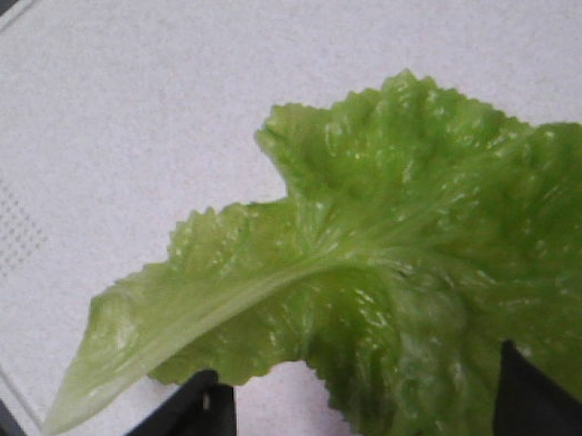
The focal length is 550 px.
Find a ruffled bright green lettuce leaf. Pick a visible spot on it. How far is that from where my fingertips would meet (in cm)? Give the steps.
Where the fingertips would meet: pixel (366, 407), depth ~ 11.7 cm
Ruffled bright green lettuce leaf: pixel (443, 229), depth ~ 15.5 cm
Forward = object depth - fingertip depth = 15.5 - 11.7 = 3.8 cm
Right of the fingertips ~ 2.3 cm
Down from the fingertips ~ -3.9 cm
Straight-line distance = sqrt(forward**2 + right**2 + down**2) = sqrt(3.8**2 + 2.3**2 + (-3.9)**2) = 5.9 cm
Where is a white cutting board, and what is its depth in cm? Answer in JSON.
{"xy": [132, 103], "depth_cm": 19.5}
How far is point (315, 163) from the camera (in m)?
0.170
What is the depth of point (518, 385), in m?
0.100
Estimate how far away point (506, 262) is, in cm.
15.2
